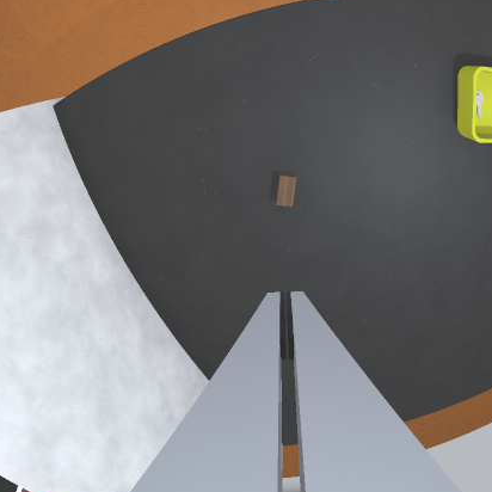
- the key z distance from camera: 0.330 m
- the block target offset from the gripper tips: right 0.005 m, up 0.003 m, forward 0.276 m
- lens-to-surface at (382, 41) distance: 0.303 m
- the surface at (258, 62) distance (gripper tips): 0.306 m
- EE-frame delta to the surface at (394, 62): right 0.145 m, up 0.177 m, forward 0.256 m
